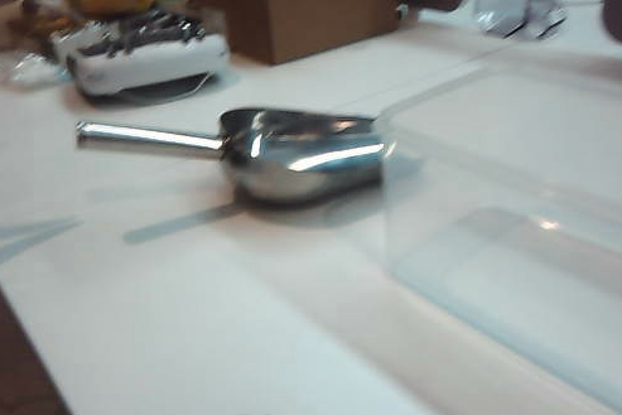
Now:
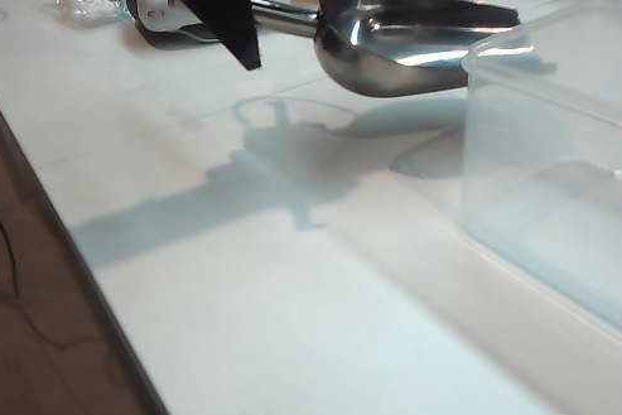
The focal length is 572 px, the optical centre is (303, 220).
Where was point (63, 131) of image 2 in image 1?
[0, 194]
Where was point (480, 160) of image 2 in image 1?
[397, 210]
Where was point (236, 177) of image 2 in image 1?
[173, 232]
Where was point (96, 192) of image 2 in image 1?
[32, 253]
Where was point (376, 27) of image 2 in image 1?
moved
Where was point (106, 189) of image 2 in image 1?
[43, 250]
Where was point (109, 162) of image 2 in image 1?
[46, 222]
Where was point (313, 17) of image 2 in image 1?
moved
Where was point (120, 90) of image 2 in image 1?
[59, 151]
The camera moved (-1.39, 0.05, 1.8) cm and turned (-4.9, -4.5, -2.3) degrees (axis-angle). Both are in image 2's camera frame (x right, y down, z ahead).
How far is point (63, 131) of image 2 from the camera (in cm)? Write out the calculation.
Match in image 1: (0, 194)
Lens distortion: small
Without the rotation = (0, 194) rotated by (4.9, 4.5, 2.3) degrees = (55, 136)
Disparity in x = 55 − 63 = -8 px, too small to triangulate
Depth ≈ 48.7 cm
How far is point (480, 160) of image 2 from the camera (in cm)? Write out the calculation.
Match in image 1: (397, 210)
Lens distortion: small
Without the rotation = (397, 210) rotated by (4.9, 4.5, 2.3) degrees = (446, 165)
Disparity in x = 446 − 480 = -34 px
Pixels from centre = 446 − 303 = 143 px
Depth = (focal length × move right − pixels from centre × move ahead) ÷ disparity = (572 × (-1.39) − 143 × 1.8) ÷ (-34) = (-795.08 − 257.4) ÷ (-34) = -1052.48 ÷ (-34) = 31.0 cm
